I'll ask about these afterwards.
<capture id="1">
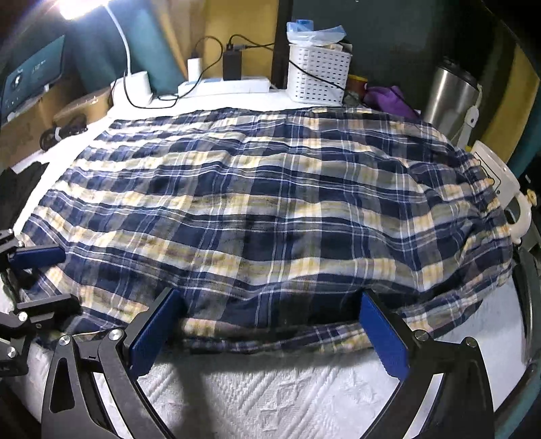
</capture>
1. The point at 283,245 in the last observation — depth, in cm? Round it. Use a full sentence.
The point at 283,245 in the last observation is at a depth of 12 cm.
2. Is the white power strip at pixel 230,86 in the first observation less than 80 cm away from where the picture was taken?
Yes.
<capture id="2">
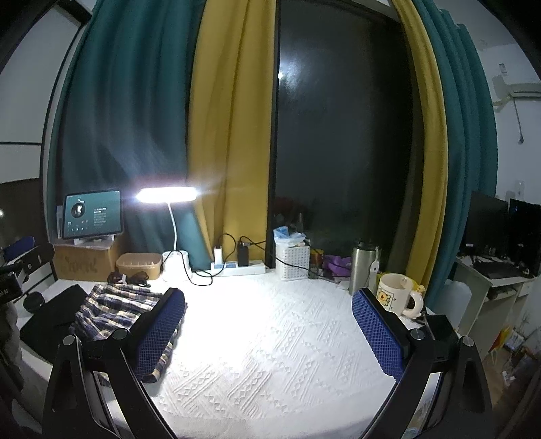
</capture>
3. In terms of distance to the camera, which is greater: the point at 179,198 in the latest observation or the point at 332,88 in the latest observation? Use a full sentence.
Of the point at 179,198 in the latest observation and the point at 332,88 in the latest observation, the more remote from the camera is the point at 332,88 in the latest observation.
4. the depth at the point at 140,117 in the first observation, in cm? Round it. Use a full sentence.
The camera is separated from the point at 140,117 in the first observation by 28 cm.
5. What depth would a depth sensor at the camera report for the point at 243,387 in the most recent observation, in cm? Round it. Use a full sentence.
The point at 243,387 in the most recent observation appears at a camera distance of 27 cm.
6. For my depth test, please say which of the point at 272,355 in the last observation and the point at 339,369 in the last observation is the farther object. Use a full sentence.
Comparing how far the point at 272,355 in the last observation and the point at 339,369 in the last observation are from the camera, the farther is the point at 272,355 in the last observation.
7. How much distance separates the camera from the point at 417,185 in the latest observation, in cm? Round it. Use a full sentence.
The point at 417,185 in the latest observation appears at a camera distance of 65 cm.
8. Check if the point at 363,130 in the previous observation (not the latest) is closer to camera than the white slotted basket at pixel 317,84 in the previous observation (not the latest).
Yes.
